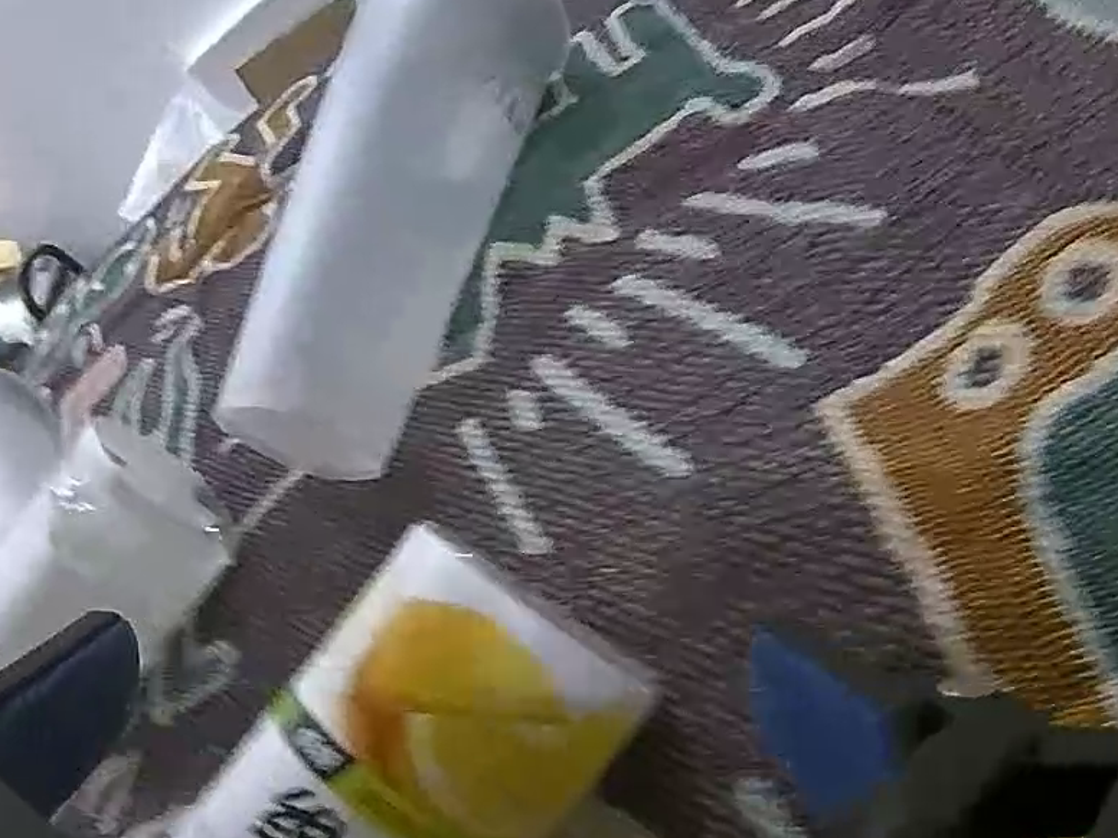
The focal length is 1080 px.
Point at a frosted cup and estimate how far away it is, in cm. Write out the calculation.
Location: (389, 212)
Edge pixels: (294, 167), (482, 248)
Size in the image = √((482 - 294)² + (248 - 167)²) = 205 px
Physical size ≈ 6.7 cm
Depth = focal length × physical size / size in the image = 1080 × 6.7 / 205 = 35.3 cm
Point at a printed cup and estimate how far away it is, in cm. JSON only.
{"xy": [447, 760], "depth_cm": 17.7}
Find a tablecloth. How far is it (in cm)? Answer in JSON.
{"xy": [909, 311], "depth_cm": 22.3}
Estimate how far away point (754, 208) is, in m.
0.282
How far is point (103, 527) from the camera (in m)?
0.319
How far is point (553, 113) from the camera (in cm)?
38.5
